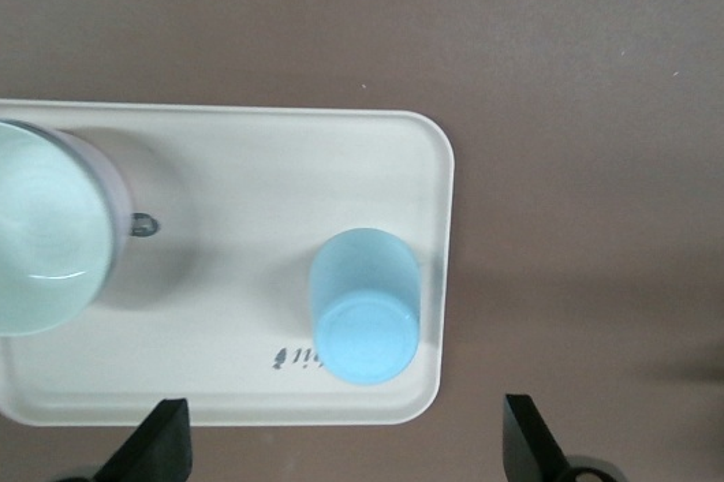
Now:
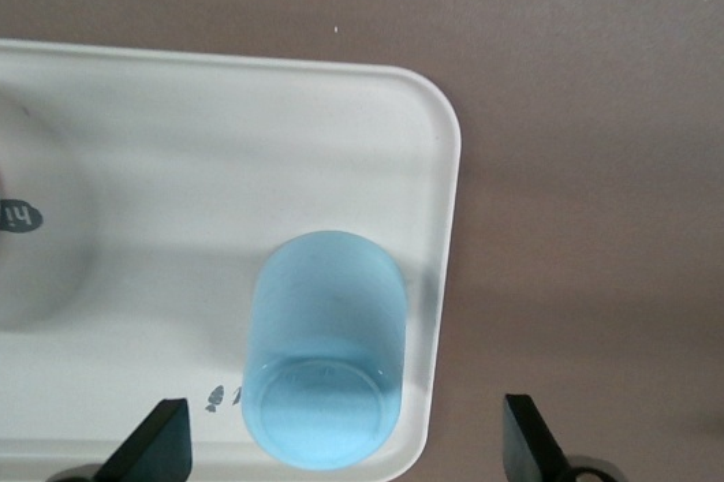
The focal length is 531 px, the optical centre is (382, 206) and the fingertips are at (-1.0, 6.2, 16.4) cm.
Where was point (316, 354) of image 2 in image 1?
[361, 301]
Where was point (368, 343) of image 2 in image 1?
[395, 294]
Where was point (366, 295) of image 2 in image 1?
[391, 268]
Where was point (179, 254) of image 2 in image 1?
[256, 249]
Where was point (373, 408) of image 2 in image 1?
[400, 334]
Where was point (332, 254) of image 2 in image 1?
[365, 242]
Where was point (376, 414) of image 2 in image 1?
[402, 338]
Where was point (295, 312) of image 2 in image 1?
[344, 278]
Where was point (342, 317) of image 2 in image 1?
[376, 279]
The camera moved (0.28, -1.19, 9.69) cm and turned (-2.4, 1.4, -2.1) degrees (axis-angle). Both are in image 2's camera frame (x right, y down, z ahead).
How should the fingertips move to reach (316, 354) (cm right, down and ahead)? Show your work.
Match in image 1: (361, 301)
Lens distortion: small
Without the rotation = (361, 301) rotated by (2.4, -1.4, 2.1) degrees = (345, 277)
Shift in y = 277 - 354 = -77 px
Pixels from centre = 277 - 206 = 71 px
Depth = (focal length * move down - pixels from centre * move ahead) / shift = (531 * (-1.19) - 71 * 9.69) / (-77) = (-631.89 - 687.99) / (-77) = -1319.88 / (-77) = 17.1 cm
Right of the camera = (x - centre x) * depth / focal length = (316 - 382) * 17.1 / 531 = -2.1 cm
Down from the camera = (y - centre y) * depth / focal length = (354 - 206) * 17.1 / 531 = 4.8 cm
Offset = (right, down, depth) - fingertips = (-2.1, 4.8, 17.1) - (-1.0, 6.2, 16.4) = (-1.1, -1.4, 0.7) cm
Would the fingertips close on that exact spot? maybe
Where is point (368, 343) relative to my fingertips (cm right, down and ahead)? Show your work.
Match in image 1: (395, 294)
Lens distortion: small
Without the rotation = (395, 294) rotated by (2.4, -1.4, 2.1) degrees = (379, 271)
Shift in y = 271 - 343 = -72 px
Pixels from centre = 271 - 206 = 65 px
Depth = (focal length * move down - pixels from centre * move ahead) / shift = (531 * (-1.19) - 65 * 9.69) / (-72) = (-631.89 - 629.85) / (-72) = -1261.74 / (-72) = 17.5 cm
Right of the camera = (x - centre x) * depth / focal length = (368 - 382) * 17.5 / 531 = -0.5 cm
Down from the camera = (y - centre y) * depth / focal length = (343 - 206) * 17.5 / 531 = 4.5 cm
Offset = (right, down, depth) - fingertips = (-0.5, 4.5, 17.5) - (-1.0, 6.2, 16.4) = (0.5, -1.7, 1.1) cm
Would the fingertips close on that exact spot? maybe
